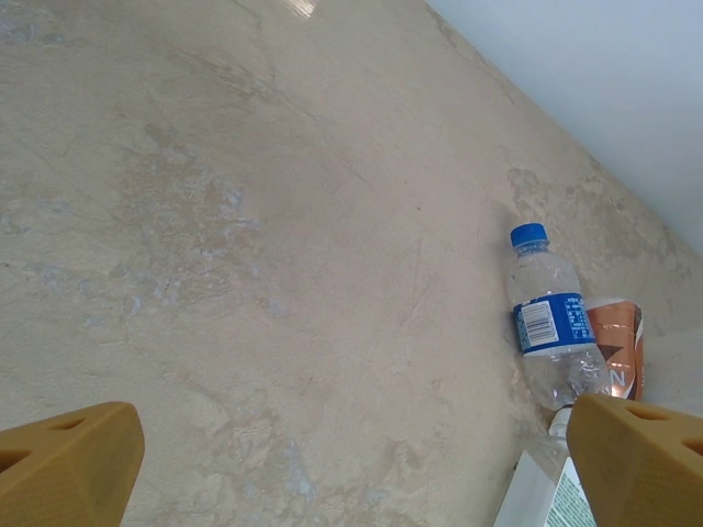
Query: Give the coordinates of the blue-capped bottle relative to where the fingertips meet when the gripper is closed, in centimetres, camera axes x right, y down, z forward.
Result: 16.8, 4.3, 23.8
